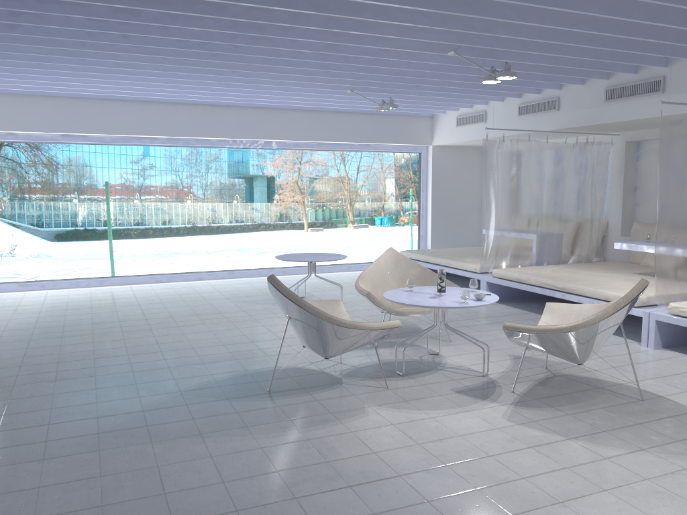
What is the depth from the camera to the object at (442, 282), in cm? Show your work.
Opposite edges: (441, 268), (441, 293)
Physical size across the line of sight ≈ 18.3 cm
Apparent size = 293 - 268 = 25 px
Focal length ≈ 590 px
Depth = focal length * physical size / apparent size = 590 * 18.3 / 25 = 431.9 cm
